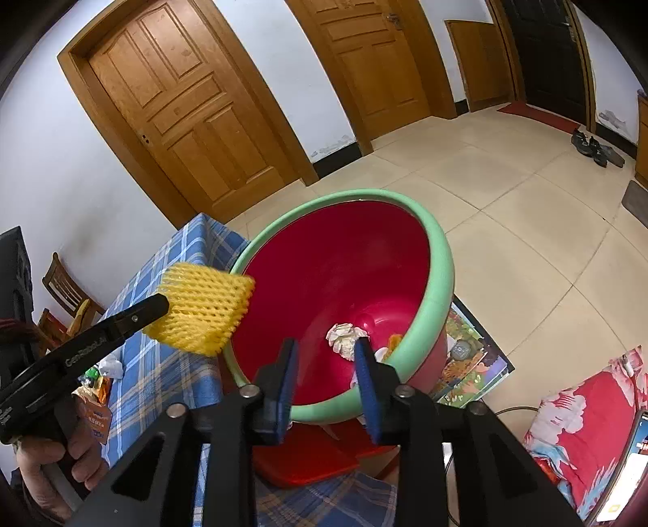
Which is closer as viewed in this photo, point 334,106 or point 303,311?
point 303,311

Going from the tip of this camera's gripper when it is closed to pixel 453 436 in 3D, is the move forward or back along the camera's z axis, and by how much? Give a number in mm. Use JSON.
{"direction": "back", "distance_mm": 66}

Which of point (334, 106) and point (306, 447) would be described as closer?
point (306, 447)

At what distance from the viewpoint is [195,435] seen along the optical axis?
64 mm

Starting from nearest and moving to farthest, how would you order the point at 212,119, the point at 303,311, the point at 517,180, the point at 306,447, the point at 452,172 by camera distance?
the point at 306,447, the point at 303,311, the point at 517,180, the point at 452,172, the point at 212,119

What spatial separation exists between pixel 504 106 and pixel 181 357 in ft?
9.133

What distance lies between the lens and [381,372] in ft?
0.298

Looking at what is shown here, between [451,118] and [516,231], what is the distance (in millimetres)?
1420

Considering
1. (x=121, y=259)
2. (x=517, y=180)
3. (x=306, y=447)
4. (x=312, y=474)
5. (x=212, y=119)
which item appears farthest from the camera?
(x=121, y=259)

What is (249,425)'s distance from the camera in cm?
6.7

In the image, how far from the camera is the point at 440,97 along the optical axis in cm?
142.5

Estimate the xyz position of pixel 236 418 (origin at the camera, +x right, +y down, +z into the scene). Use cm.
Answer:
(-2.7, 4.1, 6.4)

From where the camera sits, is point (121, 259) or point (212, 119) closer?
point (212, 119)

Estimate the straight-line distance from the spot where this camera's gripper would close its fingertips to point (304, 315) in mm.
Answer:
261

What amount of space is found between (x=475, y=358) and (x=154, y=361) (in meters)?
0.441

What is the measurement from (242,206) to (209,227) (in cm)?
143.4

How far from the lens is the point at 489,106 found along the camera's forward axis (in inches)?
58.22

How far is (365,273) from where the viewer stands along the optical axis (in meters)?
0.370

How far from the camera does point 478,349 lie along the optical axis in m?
0.337

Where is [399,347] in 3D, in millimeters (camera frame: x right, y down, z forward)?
(44, 39, 138)

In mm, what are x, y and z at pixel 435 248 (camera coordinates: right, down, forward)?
(76, -23, 159)

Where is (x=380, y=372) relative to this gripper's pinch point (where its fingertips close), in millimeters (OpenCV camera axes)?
(21, -1, -38)

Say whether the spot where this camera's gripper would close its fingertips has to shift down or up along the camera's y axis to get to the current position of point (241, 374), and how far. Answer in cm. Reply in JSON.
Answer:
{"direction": "down", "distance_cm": 5.2}

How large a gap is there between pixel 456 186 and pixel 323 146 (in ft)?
2.854

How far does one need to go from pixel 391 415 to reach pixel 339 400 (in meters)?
0.083

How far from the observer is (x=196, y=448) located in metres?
0.061

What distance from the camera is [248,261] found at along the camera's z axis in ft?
0.977
